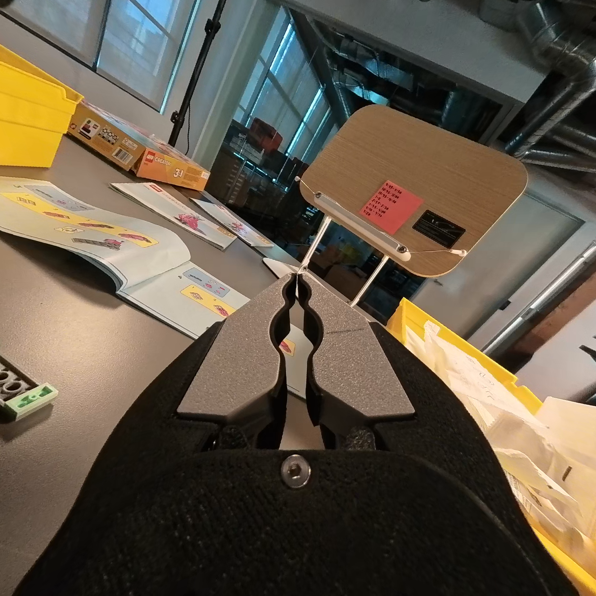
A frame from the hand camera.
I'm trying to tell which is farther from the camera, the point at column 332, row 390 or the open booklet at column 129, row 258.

From the camera's viewpoint, the farther of the point at column 332, row 390 and the open booklet at column 129, row 258 is the open booklet at column 129, row 258.

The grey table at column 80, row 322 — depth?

The grey table at column 80, row 322 sits 6.8 in from the camera.

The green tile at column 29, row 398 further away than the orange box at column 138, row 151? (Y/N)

N.

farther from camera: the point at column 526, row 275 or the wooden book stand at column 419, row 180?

Of the point at column 526, row 275 and the wooden book stand at column 419, row 180, the camera is farther from the point at column 526, row 275.

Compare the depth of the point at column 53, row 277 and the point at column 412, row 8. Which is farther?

Of the point at column 53, row 277 and the point at column 412, row 8, the one with the larger depth is the point at column 412, row 8.

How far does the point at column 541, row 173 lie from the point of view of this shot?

The camera sees the point at column 541, row 173 at a depth of 119.4 in.

